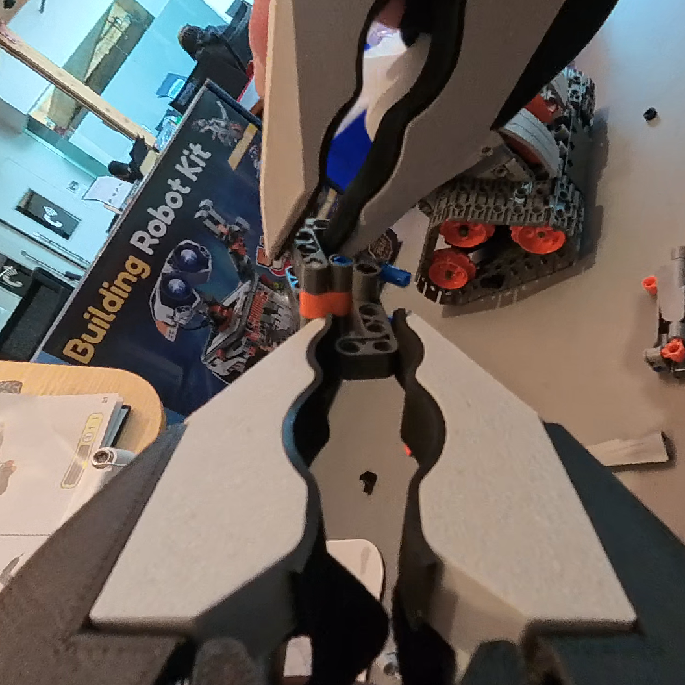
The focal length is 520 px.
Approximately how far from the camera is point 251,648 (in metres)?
0.068

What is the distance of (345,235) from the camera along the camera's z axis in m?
0.149

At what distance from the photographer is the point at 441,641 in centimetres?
26.6

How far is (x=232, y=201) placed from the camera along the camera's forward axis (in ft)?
1.490

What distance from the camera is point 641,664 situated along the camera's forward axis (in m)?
0.055

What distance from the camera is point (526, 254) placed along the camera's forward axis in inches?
14.73

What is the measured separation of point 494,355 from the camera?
0.355m
